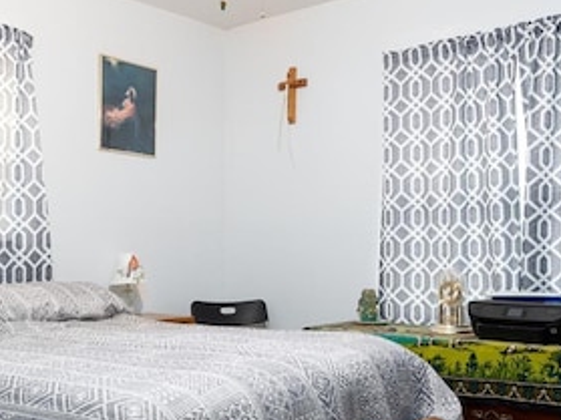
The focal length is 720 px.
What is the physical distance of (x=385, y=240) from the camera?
4009 mm

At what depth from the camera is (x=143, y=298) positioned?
4.21 m

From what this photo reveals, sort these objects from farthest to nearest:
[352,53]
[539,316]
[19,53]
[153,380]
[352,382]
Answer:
[352,53], [19,53], [539,316], [352,382], [153,380]

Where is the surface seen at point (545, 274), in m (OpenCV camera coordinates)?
(1.25, 0.31, 3.50)

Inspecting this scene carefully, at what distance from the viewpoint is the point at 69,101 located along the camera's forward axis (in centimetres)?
388

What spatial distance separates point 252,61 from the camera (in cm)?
477

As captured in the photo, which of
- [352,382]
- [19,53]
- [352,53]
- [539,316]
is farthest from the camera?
[352,53]

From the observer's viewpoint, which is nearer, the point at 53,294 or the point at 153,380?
the point at 153,380

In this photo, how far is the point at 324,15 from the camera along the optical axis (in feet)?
14.6

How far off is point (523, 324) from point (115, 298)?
182cm

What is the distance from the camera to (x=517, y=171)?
3.63 meters

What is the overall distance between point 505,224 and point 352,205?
0.92 meters

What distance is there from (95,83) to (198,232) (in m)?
1.16

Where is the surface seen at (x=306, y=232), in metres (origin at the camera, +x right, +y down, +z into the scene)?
(0.15, 0.14, 4.42)

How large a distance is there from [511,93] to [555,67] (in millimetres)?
227

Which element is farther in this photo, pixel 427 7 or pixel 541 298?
pixel 427 7

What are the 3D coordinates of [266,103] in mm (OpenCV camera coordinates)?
(-102, -678, 4680)

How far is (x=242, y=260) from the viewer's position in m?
4.71

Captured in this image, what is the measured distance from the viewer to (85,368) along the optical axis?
1736 mm

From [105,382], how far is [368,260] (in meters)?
2.73

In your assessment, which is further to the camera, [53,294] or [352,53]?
[352,53]

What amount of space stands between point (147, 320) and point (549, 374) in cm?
173

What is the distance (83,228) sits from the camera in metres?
3.88
